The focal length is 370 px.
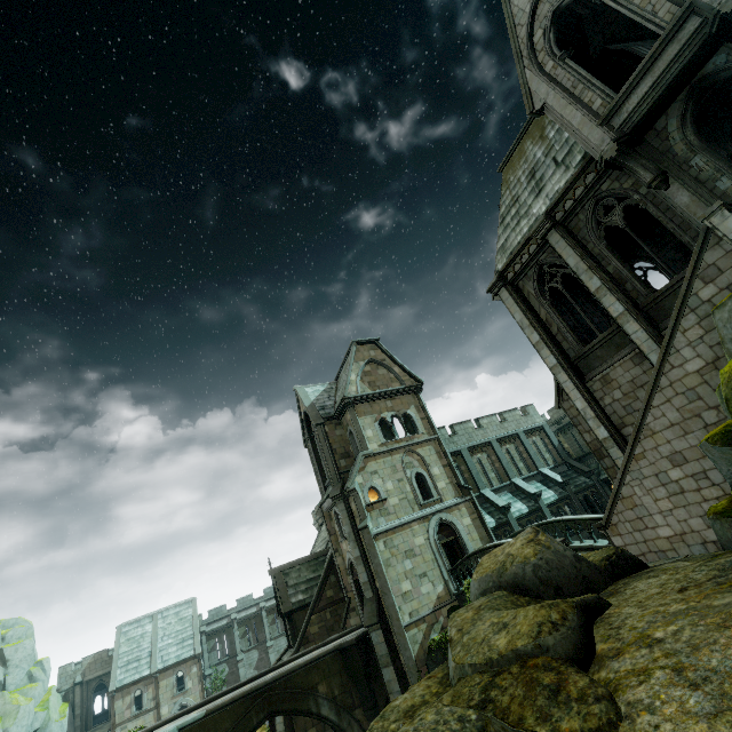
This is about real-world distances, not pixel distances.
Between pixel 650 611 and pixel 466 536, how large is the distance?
18.3m

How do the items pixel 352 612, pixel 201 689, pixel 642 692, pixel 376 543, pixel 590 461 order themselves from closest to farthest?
pixel 642 692 < pixel 376 543 < pixel 352 612 < pixel 590 461 < pixel 201 689

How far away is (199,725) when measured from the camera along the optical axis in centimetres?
1641

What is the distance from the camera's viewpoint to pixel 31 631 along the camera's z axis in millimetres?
42188

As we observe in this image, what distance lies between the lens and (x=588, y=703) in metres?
4.10

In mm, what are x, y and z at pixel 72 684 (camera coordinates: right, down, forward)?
(-32589, 35384, 40656)

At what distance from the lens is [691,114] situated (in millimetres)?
11391

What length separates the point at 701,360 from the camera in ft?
31.9

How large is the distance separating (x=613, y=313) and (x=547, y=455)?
21.7 metres

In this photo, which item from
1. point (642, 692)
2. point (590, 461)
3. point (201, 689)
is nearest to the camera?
point (642, 692)

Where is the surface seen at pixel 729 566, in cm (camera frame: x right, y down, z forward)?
(588, 325, 593)

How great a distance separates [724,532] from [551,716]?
5687mm

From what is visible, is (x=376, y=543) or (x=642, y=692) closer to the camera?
(x=642, y=692)

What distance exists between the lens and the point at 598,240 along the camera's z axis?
46.5 ft

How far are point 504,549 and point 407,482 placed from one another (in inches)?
591

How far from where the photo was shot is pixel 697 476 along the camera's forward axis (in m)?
10.1

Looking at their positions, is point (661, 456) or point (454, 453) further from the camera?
point (454, 453)

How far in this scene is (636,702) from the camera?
12.7 feet

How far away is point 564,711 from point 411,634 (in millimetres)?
17509

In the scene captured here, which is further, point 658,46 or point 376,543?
point 376,543

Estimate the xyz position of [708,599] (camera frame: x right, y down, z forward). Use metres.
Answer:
(4.81, 3.29, 5.14)

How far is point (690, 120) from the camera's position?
37.4 feet

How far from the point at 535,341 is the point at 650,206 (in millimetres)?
6202
